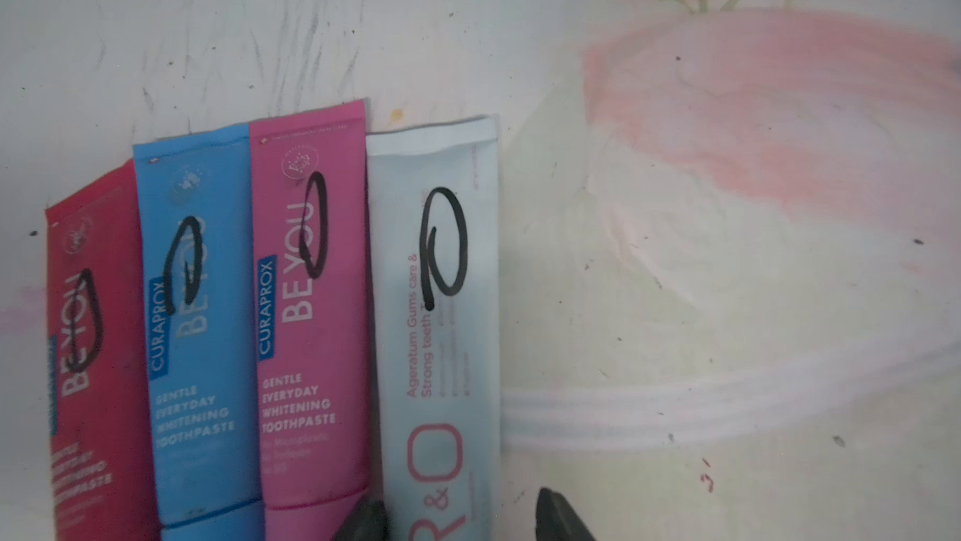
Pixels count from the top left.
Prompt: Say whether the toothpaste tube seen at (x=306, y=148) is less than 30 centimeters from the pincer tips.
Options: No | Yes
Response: Yes

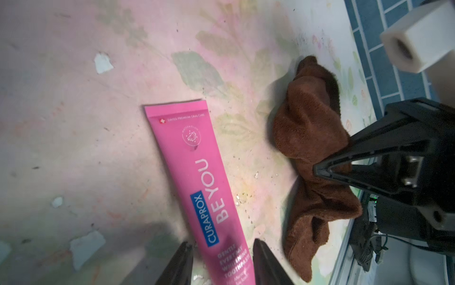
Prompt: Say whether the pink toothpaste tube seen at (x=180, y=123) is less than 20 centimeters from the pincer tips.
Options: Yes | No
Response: Yes

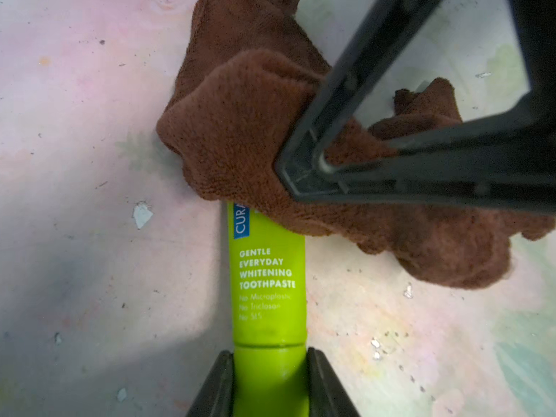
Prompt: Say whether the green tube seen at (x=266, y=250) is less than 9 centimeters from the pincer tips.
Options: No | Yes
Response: Yes

